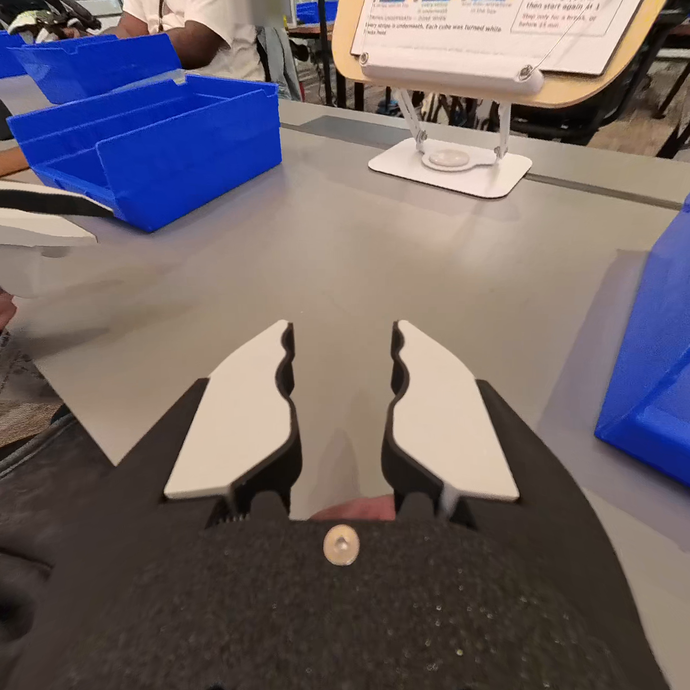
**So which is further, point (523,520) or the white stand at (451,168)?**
The white stand at (451,168).

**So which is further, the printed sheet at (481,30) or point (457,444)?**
The printed sheet at (481,30).

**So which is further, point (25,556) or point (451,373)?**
Point (25,556).

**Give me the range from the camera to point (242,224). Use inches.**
~14.9 inches.

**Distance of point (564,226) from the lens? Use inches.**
~13.6 inches.

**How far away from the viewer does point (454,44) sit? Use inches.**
~12.3 inches.

